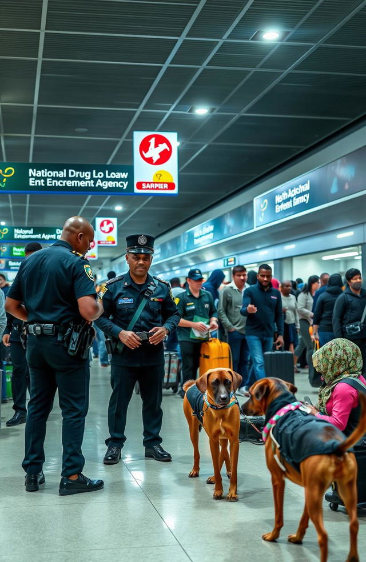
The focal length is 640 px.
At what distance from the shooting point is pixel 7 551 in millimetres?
3324

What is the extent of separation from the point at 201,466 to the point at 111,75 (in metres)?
5.79

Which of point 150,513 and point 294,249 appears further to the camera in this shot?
point 294,249

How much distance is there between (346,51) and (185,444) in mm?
5330

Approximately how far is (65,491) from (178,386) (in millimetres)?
6362

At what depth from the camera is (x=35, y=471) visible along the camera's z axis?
4.56m

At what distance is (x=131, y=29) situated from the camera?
746cm

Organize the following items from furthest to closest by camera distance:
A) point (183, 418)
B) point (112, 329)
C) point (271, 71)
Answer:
point (271, 71), point (183, 418), point (112, 329)

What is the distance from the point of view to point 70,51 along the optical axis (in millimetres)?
8047

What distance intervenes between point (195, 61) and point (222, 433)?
5.79m

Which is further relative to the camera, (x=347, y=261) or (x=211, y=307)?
(x=347, y=261)

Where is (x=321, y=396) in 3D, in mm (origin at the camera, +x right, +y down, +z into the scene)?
(903, 754, 4219)

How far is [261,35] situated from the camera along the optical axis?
777 cm

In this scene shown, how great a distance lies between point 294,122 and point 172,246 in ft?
42.6

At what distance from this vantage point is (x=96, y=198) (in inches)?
728

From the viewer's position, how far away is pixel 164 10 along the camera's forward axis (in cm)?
699

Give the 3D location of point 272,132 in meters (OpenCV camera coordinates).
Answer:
(1.67, -2.78, 12.02)

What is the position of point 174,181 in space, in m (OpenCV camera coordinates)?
(-0.14, -1.60, 10.38)

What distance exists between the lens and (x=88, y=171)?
1002cm

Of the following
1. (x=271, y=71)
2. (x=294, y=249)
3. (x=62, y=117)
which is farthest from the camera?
(x=294, y=249)

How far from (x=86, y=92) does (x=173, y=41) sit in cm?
225

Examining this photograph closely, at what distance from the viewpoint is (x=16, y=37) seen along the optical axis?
7.66 m

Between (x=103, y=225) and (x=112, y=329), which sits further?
(x=103, y=225)
